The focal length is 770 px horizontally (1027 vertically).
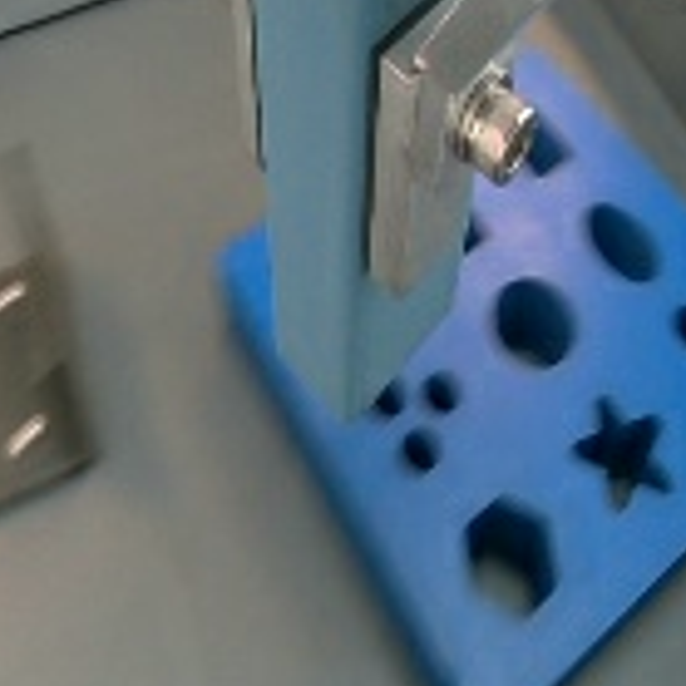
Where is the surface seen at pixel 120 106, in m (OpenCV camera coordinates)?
(-0.157, -0.125, 0.534)

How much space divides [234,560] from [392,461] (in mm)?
95

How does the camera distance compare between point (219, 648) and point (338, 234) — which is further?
point (219, 648)

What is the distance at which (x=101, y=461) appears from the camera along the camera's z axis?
1.374 feet

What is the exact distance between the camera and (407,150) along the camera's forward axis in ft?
0.387

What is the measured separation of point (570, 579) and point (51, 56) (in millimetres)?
449

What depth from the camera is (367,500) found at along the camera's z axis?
35.4cm

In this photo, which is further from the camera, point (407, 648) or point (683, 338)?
point (683, 338)

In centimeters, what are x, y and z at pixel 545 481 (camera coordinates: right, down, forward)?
(9.3, 4.8, 35.9)

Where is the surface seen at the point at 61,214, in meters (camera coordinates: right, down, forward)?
(-0.183, -0.063, 0.493)

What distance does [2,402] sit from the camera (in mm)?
427

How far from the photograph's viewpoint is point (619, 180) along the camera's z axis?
43.6 centimetres

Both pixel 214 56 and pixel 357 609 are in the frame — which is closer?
pixel 357 609

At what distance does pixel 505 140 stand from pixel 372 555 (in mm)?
266

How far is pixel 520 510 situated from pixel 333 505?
94 millimetres

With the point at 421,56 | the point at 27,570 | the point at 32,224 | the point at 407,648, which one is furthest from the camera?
the point at 32,224

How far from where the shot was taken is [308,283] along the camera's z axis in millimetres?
150

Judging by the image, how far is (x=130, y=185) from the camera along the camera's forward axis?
50.4 cm

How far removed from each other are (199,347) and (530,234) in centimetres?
19.3

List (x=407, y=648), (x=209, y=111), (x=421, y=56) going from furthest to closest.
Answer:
1. (x=209, y=111)
2. (x=407, y=648)
3. (x=421, y=56)

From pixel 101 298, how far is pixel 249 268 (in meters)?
0.112

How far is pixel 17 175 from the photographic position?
0.509m

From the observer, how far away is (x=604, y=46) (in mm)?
556
